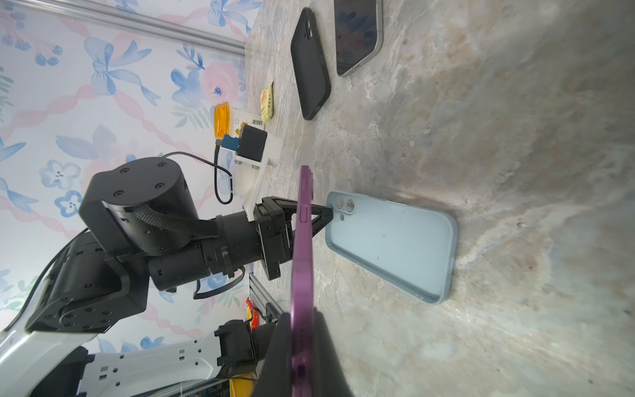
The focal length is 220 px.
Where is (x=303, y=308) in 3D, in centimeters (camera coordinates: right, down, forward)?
(0.1, 3.4, 7.3)

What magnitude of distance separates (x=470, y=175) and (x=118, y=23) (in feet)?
2.87

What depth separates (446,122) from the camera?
0.18 meters

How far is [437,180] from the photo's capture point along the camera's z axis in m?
0.18

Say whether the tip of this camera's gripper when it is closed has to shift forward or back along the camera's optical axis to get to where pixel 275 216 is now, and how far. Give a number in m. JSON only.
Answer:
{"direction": "forward", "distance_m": 0.128}

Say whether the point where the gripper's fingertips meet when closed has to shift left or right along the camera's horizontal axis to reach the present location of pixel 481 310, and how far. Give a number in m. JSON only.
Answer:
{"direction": "right", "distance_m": 0.132}

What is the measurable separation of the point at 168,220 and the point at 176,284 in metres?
0.08

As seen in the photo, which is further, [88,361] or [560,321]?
[88,361]

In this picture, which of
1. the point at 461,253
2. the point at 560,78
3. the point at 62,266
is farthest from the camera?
the point at 62,266

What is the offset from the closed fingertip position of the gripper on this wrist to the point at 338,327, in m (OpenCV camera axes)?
(0.055, 0.122, 0.225)

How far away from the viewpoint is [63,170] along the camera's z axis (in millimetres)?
562

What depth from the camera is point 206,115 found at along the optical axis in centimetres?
72.8

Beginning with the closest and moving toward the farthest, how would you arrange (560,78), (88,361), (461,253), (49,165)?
(560,78), (461,253), (88,361), (49,165)

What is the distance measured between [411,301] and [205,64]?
83.5 cm

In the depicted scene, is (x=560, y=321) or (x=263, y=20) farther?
(x=263, y=20)

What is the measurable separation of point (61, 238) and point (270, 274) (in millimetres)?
660

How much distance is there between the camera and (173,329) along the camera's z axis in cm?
67.2

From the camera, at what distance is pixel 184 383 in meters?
0.42

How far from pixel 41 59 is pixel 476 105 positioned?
904mm

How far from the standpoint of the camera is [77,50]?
58.3 cm

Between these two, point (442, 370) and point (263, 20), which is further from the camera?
point (263, 20)

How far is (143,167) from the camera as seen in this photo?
0.597 ft

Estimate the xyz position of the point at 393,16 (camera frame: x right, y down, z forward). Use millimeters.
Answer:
(91, -169, 218)

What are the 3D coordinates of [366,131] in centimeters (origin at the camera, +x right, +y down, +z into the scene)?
(7.6, -7.3, 25.5)

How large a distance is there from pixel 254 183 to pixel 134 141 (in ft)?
1.97

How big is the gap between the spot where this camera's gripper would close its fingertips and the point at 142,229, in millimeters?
144

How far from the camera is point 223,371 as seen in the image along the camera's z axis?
1.351ft
